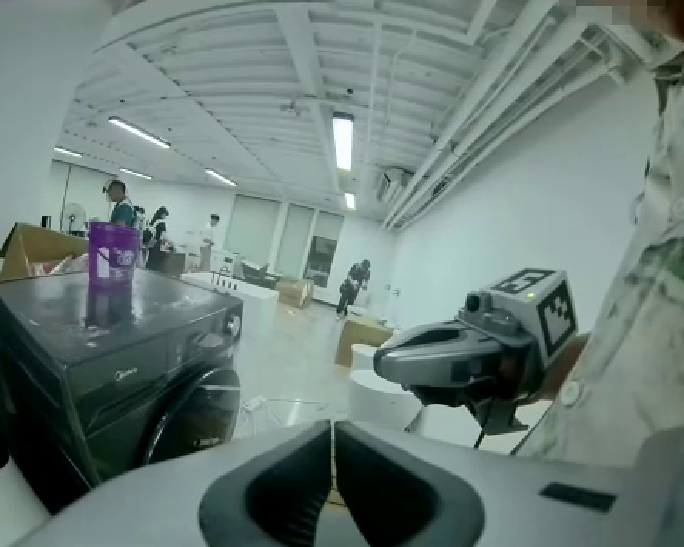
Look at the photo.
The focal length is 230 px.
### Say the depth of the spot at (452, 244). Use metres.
2.44 m

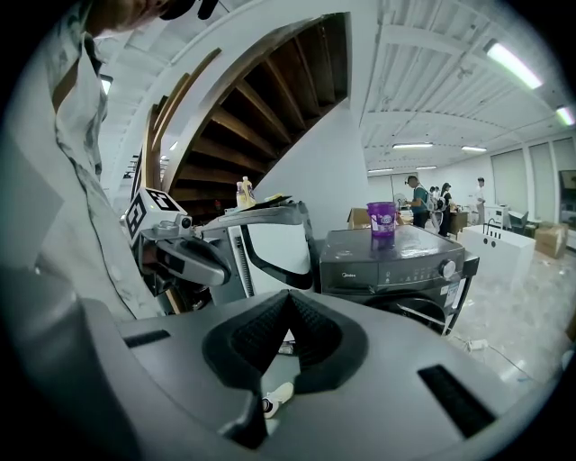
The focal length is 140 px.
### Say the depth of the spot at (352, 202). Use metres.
1.77 m

